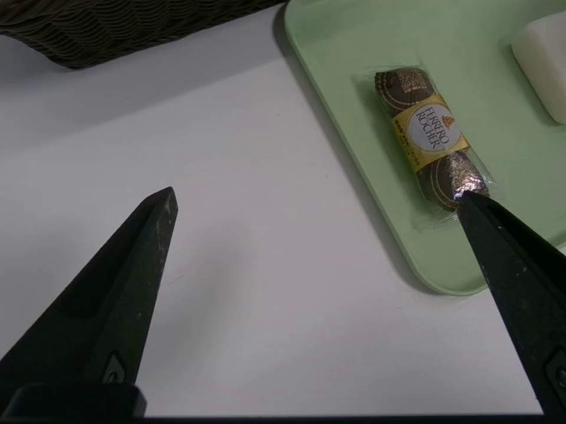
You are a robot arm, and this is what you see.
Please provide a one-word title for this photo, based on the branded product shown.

Chocolates

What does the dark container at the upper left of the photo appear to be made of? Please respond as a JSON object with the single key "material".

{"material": "woven wicker or wicker-like plastic"}

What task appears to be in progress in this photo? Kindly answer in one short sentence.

A gripper with open jaws appears to be positioned to handle items on a tabletop.

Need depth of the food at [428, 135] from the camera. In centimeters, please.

25.8 centimeters

